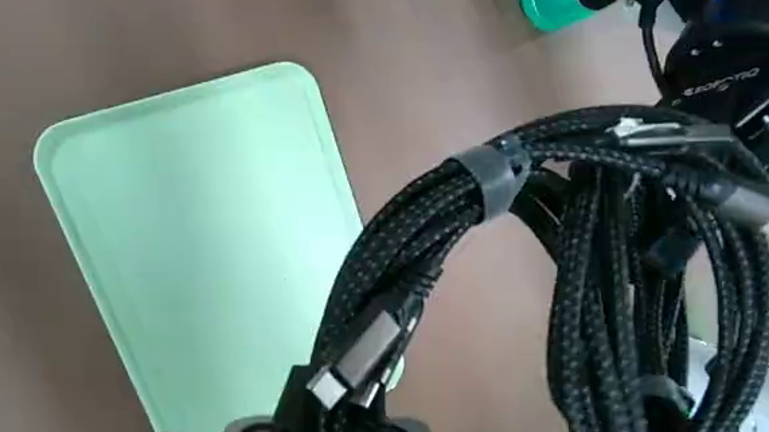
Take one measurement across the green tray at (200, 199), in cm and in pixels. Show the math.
Physical span ≈ 27.1 cm
Edge pixels: (96, 302), (349, 186)
Apparent span = √((349 − 96)² + (302 − 186)²) = 278 px
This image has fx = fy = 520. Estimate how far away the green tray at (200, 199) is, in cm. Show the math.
Depth = focal length × physical span ÷ apparent span = 520 × 27.1 ÷ 278 = 50.7 cm
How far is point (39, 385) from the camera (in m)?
0.460
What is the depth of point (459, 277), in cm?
64.4
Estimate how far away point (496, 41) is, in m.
0.637
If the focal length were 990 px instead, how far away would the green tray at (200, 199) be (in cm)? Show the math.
Depth = focal length × physical span ÷ apparent span = 990 × 27.1 ÷ 278 = 96.5 cm
